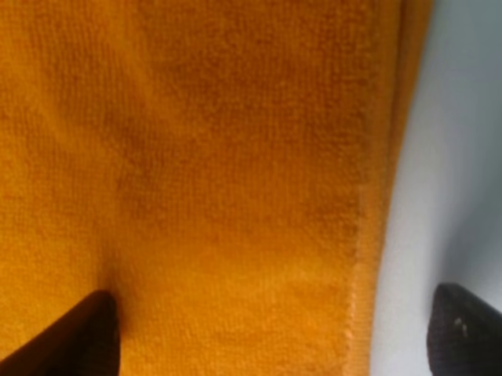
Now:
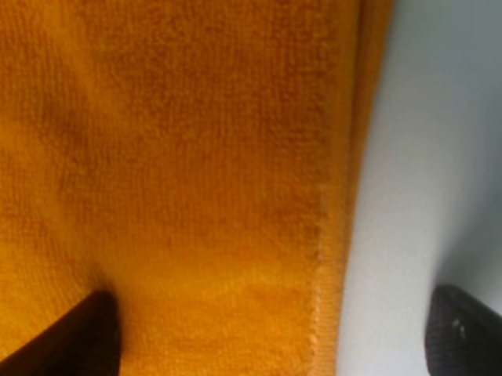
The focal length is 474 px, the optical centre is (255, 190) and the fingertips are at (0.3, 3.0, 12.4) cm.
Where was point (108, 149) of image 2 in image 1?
[163, 151]
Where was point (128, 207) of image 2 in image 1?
[179, 205]
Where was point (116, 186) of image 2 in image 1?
[169, 186]
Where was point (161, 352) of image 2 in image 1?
[203, 345]
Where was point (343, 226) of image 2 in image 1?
[380, 225]
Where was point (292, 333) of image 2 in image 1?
[329, 328]
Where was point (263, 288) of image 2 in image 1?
[302, 285]
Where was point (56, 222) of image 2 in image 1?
[111, 218]
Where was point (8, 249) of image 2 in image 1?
[66, 244]
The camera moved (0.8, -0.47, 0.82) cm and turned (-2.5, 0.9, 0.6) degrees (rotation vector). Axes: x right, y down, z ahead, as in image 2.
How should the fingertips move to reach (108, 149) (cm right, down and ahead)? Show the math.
Match in image 1: (163, 151)
Lens distortion: small
With the camera's turn undone = (163, 151) rotated by (2.5, -0.9, -0.6) degrees = (154, 131)
Parallax in x = 154 - 108 = 46 px
Pixels from centre = 154 - 255 = -101 px
Depth = (focal length · move right - pixels from centre · move ahead) / parallax = (474 · 0.8 - (-101) · 0.82) / 46 = (379.2 - (-82.82)) / 46 = 462.02 / 46 = 10.0 cm
Right of the camera = (x - centre x) · depth / focal length = (108 - 255) · 10.0 / 474 = -3.1 cm
Down from the camera = (y - centre y) · depth / focal length = (149 - 190) · 10.0 / 474 = -0.9 cm
Offset = (right, down, depth) - fingertips = (-3.1, -0.9, 10.0) - (0.3, 3.0, 12.4) = (-3.4, -3.9, -2.4) cm
Between the fingers? no
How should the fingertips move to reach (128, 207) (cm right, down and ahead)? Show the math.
Match in image 1: (179, 205)
Lens distortion: small
With the camera's turn undone = (179, 205) rotated by (2.5, -0.9, -0.6) degrees = (171, 185)
Parallax in x = 171 - 128 = 43 px
Pixels from centre = 171 - 255 = -84 px
Depth = (focal length · move right - pixels from centre · move ahead) / parallax = (474 · 0.8 - (-84) · 0.82) / 43 = (379.2 - (-68.88)) / 43 = 448.08 / 43 = 10.4 cm
Right of the camera = (x - centre x) · depth / focal length = (128 - 255) · 10.4 / 474 = -2.8 cm
Down from the camera = (y - centre y) · depth / focal length = (207 - 190) · 10.4 / 474 = 0.4 cm
Offset = (right, down, depth) - fingertips = (-2.8, 0.4, 10.4) - (0.3, 3.0, 12.4) = (-3.1, -2.6, -2.0) cm
Between the fingers? no
